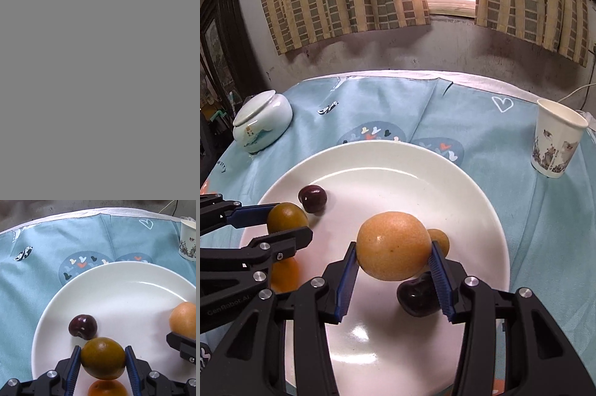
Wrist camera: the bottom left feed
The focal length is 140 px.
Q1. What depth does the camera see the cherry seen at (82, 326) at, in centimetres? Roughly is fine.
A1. 15 cm

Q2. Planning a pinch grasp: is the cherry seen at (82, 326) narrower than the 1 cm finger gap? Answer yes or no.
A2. no

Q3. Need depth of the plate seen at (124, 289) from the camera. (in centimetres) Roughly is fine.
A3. 19 cm

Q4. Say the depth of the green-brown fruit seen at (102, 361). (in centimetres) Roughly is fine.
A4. 10 cm

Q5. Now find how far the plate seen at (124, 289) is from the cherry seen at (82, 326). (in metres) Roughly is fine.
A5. 0.08 m

